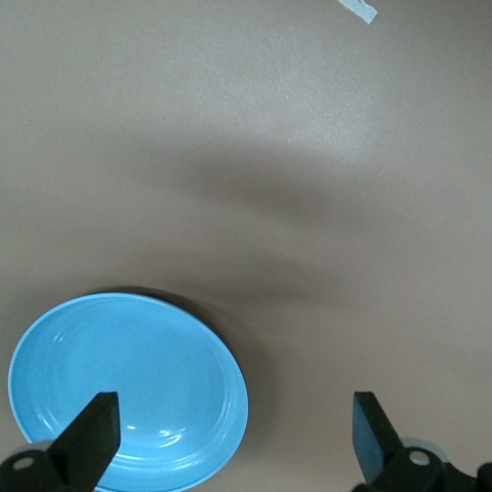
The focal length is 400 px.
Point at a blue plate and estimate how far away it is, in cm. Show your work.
Pixel: (139, 347)
Endpoints: (32, 325), (228, 458)
Size in pixels = √((228 − 32)² + (458 − 325)²) = 237 px
Physical size ≈ 19.8 cm
Depth = focal length × physical size ÷ size in pixels = 400 × 19.8 ÷ 237 = 33.4 cm
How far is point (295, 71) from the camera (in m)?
0.277
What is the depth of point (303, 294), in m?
0.324
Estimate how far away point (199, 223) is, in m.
0.309
